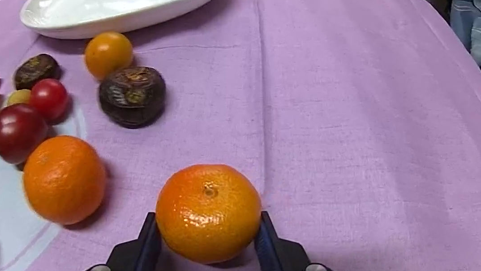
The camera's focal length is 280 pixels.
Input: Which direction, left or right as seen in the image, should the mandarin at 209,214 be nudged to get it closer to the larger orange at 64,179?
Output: left
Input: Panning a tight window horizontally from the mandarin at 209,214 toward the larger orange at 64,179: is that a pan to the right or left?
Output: left
